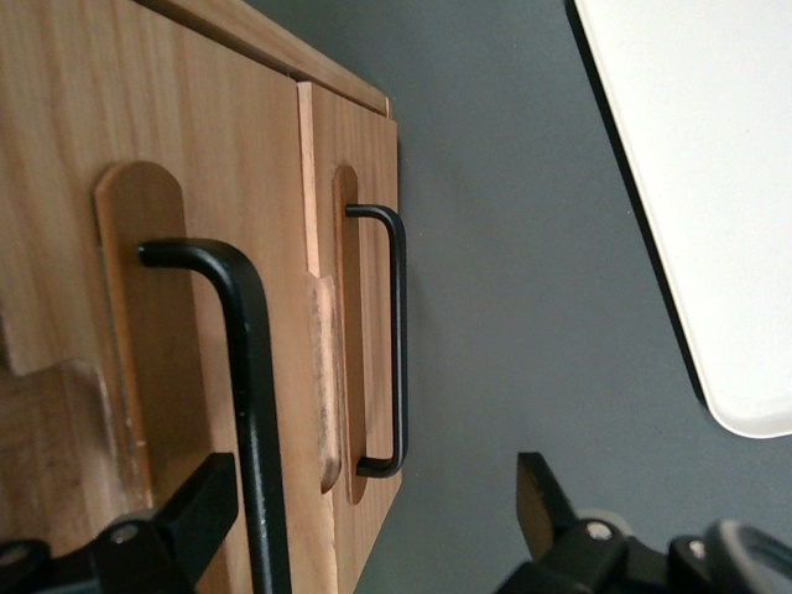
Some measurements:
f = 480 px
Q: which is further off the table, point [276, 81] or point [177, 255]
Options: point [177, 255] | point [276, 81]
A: point [177, 255]
